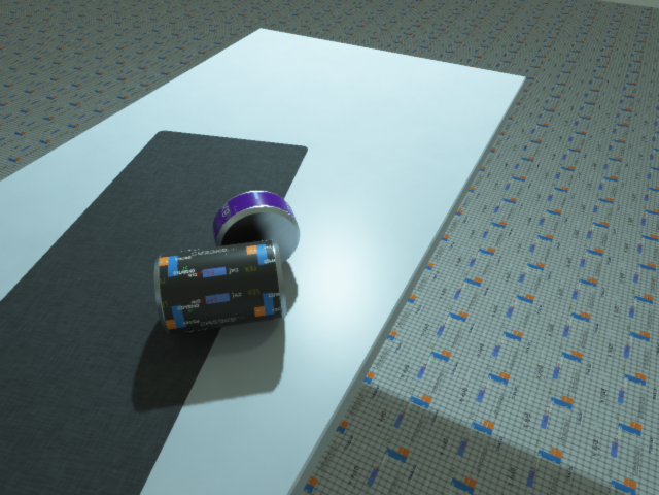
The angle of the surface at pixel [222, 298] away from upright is 28°.
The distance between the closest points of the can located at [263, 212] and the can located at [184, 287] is 6mm.
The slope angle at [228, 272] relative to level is 28°.
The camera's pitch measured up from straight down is 49°.
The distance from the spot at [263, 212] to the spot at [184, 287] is 105mm.
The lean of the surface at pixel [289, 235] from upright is 0°.
